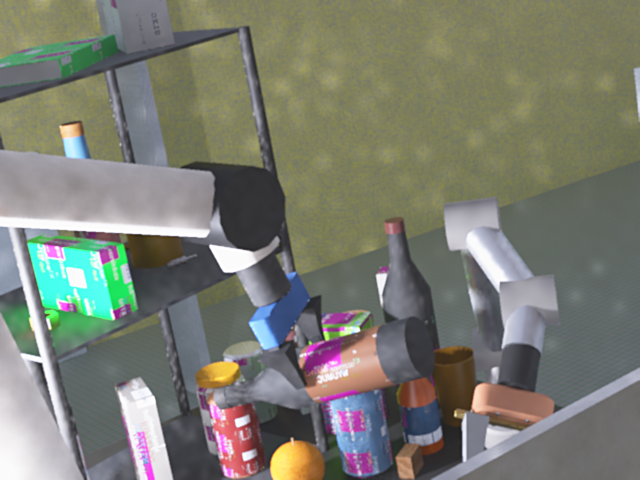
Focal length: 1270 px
Point <336, 326> is at a depth of 187 centimeters.
The actual distance between the block at <409, 461> and the jar at <362, 434> is close to 7 centimeters.
Between the book at <54, 60> and the block at <409, 461>, the one that lies farther from the camera is the block.
Looking at point <189, 258> and point <619, 97>, what sits nearer the lens is point <189, 258>.
The can at <237, 439> sits 181 centimeters from the camera.
